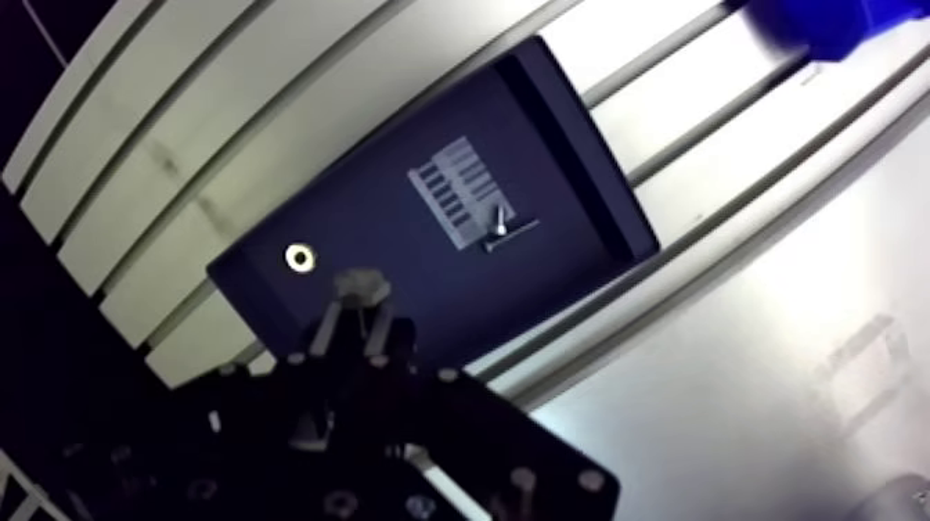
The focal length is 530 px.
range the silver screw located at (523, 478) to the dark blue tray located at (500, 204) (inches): 7.6
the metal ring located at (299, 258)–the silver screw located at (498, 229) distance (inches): 4.4
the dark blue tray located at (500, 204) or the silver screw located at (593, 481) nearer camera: silver screw
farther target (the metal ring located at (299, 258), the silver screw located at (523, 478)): metal ring
